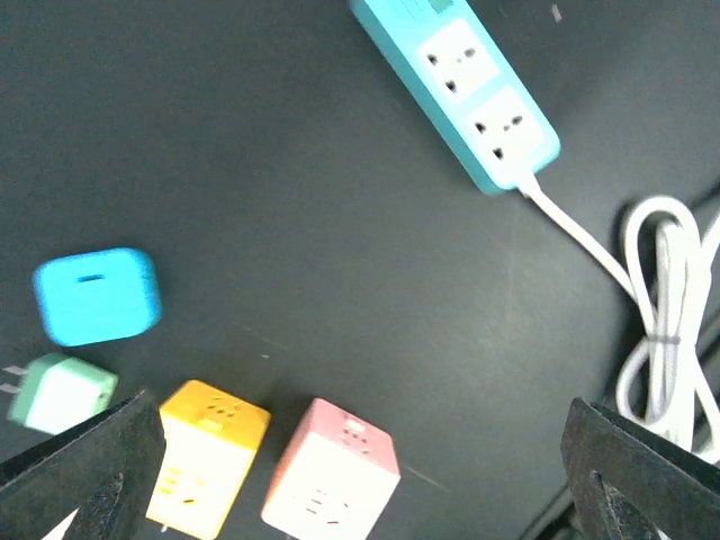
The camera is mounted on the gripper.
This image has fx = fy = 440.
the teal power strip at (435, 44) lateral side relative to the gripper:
right
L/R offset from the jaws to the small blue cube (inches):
6.7 to the left
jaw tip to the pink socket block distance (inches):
6.8
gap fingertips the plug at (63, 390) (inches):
10.2
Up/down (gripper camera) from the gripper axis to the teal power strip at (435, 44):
up
